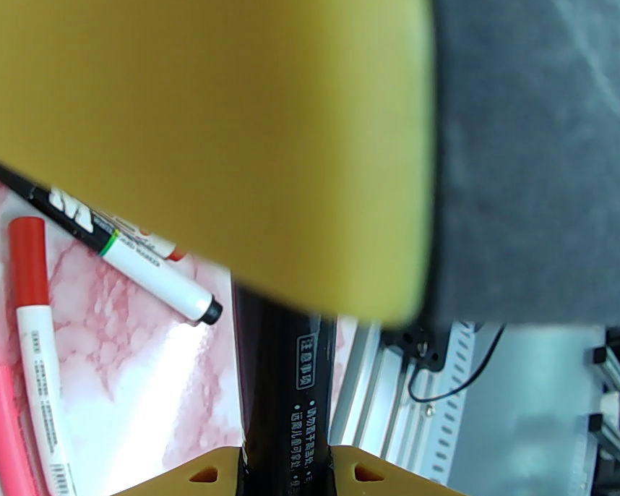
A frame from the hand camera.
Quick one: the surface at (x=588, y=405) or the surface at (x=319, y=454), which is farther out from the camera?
It would be the surface at (x=588, y=405).
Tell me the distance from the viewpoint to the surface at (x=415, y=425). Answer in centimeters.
33.6 cm, roughly.
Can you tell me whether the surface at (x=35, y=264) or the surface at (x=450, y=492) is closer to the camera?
The surface at (x=450, y=492), by the look of it.
